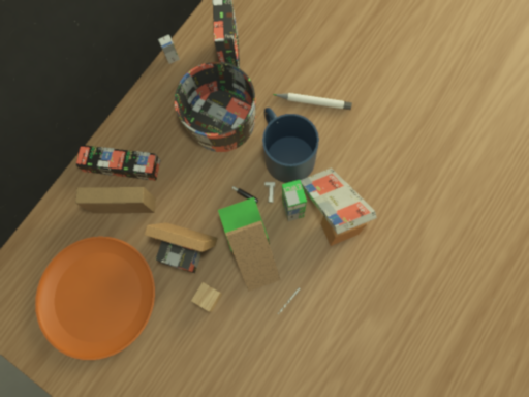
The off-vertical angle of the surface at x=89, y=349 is 68 degrees.
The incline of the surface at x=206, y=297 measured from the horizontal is 0 degrees.
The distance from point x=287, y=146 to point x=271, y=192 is 3 in.
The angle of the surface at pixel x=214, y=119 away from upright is 90 degrees.
